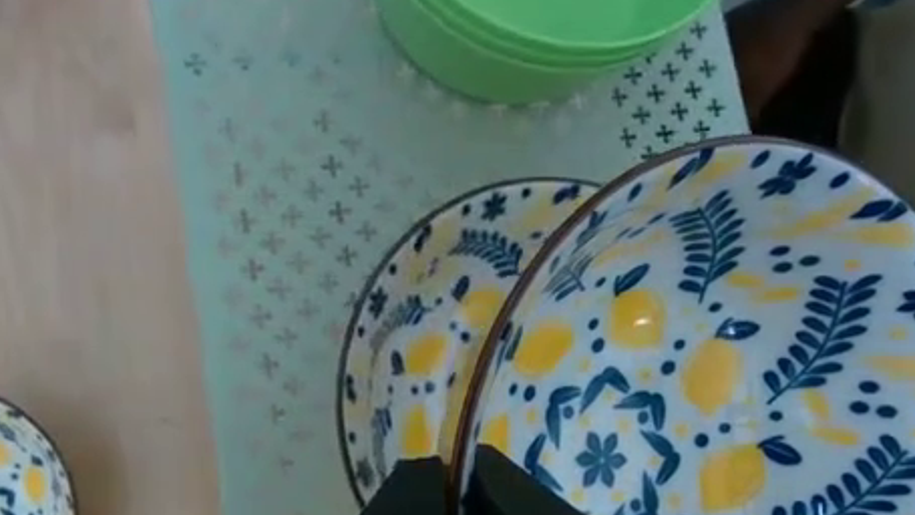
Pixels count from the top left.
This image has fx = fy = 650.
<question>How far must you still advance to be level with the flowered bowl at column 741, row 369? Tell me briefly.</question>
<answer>4.0 centimeters from the fingertips.</answer>
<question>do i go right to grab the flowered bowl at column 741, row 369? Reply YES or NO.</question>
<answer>YES.</answer>
